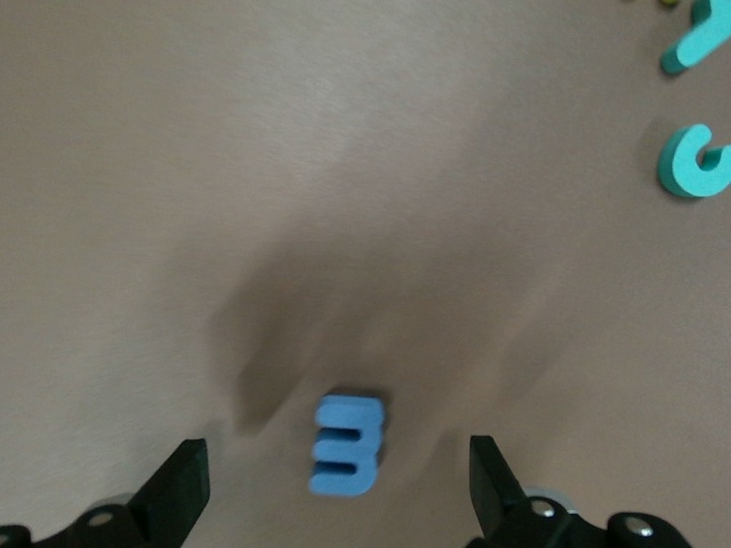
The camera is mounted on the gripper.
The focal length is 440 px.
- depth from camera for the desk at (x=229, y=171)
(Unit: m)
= 0.147
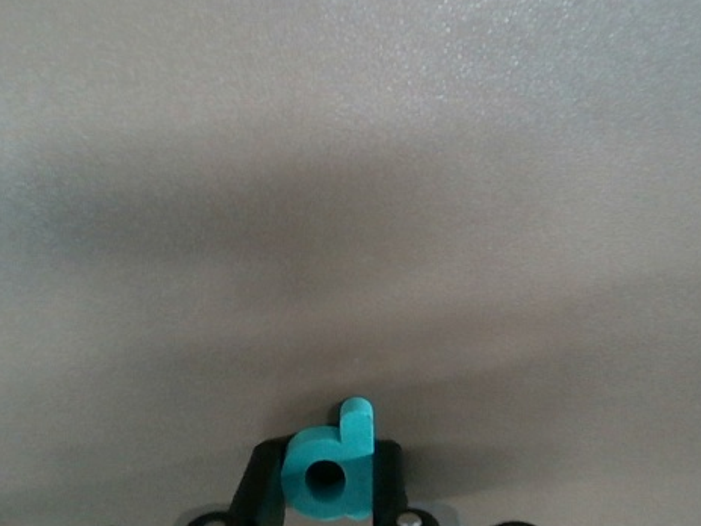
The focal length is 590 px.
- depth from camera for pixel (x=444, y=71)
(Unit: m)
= 0.132
